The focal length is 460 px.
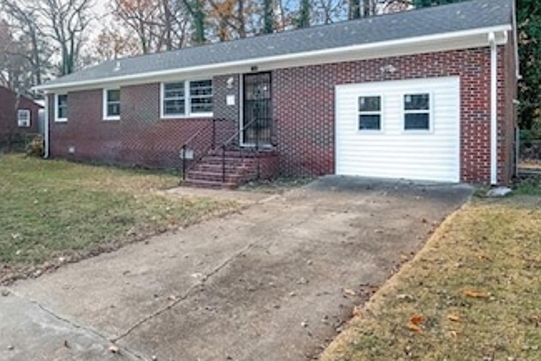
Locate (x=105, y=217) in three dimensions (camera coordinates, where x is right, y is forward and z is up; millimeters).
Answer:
(-2526, 6705, -565)

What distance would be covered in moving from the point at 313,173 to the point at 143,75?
5.97 m

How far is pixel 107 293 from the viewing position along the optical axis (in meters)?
4.00

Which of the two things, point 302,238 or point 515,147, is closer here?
point 302,238

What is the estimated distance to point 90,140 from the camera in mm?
15490

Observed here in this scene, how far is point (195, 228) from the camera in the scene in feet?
20.8

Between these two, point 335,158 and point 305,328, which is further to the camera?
point 335,158

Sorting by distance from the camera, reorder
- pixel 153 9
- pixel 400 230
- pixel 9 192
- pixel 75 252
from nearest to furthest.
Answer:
pixel 75 252 → pixel 400 230 → pixel 9 192 → pixel 153 9

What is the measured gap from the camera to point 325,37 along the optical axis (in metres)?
11.7

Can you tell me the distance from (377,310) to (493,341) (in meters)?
0.73

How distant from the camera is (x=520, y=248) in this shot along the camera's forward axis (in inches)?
219

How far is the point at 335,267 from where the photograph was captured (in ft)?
16.0

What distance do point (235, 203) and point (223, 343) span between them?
191 inches

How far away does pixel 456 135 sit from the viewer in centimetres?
976

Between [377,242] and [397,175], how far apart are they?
15.9ft

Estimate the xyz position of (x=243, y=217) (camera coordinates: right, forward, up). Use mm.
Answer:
(-455, 7039, -529)

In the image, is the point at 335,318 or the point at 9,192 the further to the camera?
the point at 9,192

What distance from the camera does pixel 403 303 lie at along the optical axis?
3963mm

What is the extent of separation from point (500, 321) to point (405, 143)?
679cm

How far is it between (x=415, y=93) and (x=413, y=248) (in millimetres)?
5250

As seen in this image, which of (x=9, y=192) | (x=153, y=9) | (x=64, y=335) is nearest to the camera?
(x=64, y=335)

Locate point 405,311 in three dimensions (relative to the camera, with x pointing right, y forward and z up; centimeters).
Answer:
(94, 382, -95)

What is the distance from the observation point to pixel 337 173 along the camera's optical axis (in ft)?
35.7
